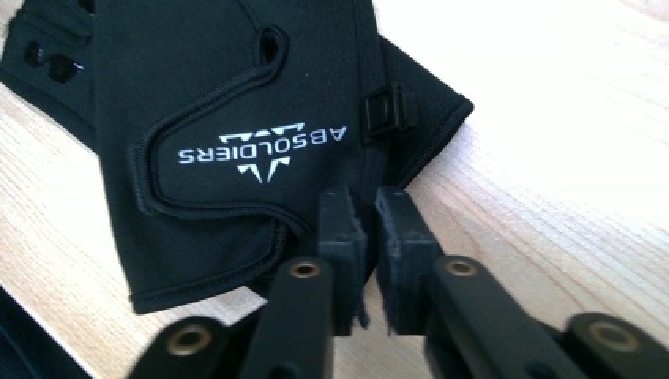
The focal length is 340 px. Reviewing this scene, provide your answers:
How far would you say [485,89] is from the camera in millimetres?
119

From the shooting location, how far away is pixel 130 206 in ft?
0.287

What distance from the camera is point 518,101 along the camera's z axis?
0.117 m

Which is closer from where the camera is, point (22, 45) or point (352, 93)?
point (352, 93)

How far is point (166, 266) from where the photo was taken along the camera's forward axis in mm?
86

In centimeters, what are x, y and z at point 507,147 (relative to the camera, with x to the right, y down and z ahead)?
(5.9, -1.4, 11.5)

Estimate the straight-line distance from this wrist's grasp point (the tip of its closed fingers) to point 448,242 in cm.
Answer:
3.1

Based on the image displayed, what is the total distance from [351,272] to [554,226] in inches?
3.00

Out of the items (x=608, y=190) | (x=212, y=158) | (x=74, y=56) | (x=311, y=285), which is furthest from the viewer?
(x=74, y=56)

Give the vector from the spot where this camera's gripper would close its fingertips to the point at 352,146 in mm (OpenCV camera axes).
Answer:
(-4, -20, -18)

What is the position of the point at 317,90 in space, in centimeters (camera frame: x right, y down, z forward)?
(-0.4, -2.7, 9.2)

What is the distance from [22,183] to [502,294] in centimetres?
18.2

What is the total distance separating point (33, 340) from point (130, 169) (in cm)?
10.8

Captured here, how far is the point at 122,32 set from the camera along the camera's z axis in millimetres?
98

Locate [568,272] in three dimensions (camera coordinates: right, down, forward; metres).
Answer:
(0.074, 0.026, 0.107)

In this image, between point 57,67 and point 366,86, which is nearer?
point 366,86

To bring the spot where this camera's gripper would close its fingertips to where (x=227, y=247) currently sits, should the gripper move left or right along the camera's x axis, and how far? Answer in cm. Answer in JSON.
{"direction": "left", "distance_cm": 3.6}

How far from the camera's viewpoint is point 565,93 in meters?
0.115

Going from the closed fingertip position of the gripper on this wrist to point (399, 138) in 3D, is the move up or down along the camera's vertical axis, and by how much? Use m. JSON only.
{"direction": "up", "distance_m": 0.023}

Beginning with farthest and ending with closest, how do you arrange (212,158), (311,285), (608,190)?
(608,190) → (212,158) → (311,285)

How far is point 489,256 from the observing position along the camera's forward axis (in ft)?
0.364

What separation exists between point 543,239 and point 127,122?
0.129 metres

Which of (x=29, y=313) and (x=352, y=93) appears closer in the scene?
(x=352, y=93)

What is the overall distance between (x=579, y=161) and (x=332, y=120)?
8.4 centimetres

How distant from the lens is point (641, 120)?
110 millimetres

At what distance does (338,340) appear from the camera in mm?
114

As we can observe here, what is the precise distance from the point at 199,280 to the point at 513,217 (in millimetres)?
97
